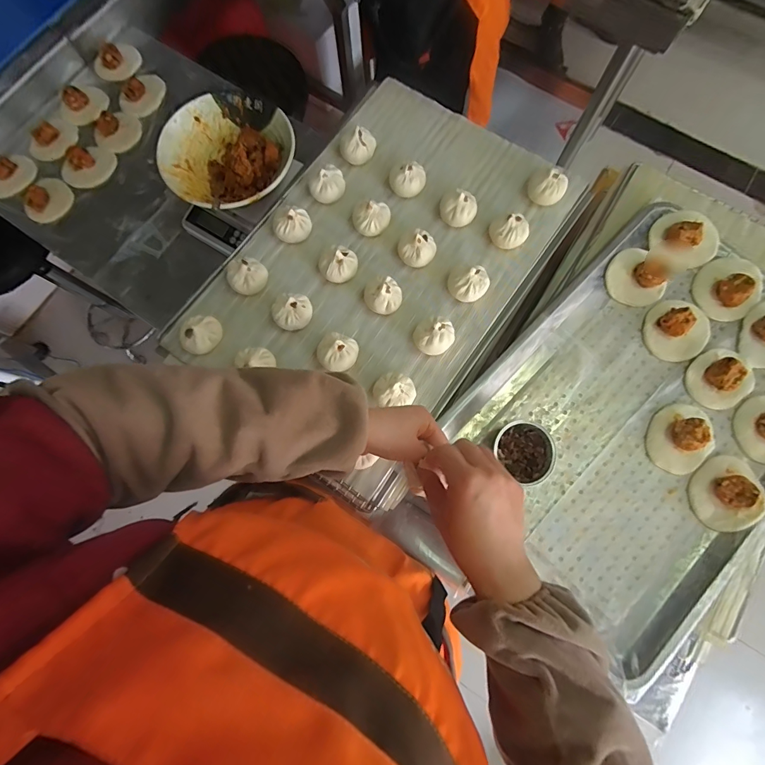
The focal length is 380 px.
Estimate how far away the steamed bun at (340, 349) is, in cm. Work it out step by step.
Endpoints: (315, 352), (359, 352)
True size ≈ 6.0 cm
Apparent size = 359 − 315 = 44 px
Distance from the camera = focal length × true size ÷ apparent size = 380 × 6.0 ÷ 44 = 51.8 cm
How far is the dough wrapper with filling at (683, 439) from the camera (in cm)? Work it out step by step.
Endpoints: (679, 403), (679, 476)
True size ≈ 9.9 cm
Apparent size = 476 − 403 = 73 px
Distance from the camera = focal length × true size ÷ apparent size = 380 × 9.9 ÷ 73 = 51.5 cm
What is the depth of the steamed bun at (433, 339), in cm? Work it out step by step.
Endpoints: (412, 336), (455, 336)
True size ≈ 6.0 cm
Apparent size = 455 − 412 = 43 px
Distance from the camera = focal length × true size ÷ apparent size = 380 × 6.0 ÷ 43 = 53.0 cm
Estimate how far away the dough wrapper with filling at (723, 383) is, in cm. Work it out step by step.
Endpoints: (683, 380), (755, 380)
True size ≈ 10.0 cm
Apparent size = 755 − 683 = 72 px
Distance from the camera = focal length × true size ÷ apparent size = 380 × 10.0 ÷ 72 = 52.8 cm
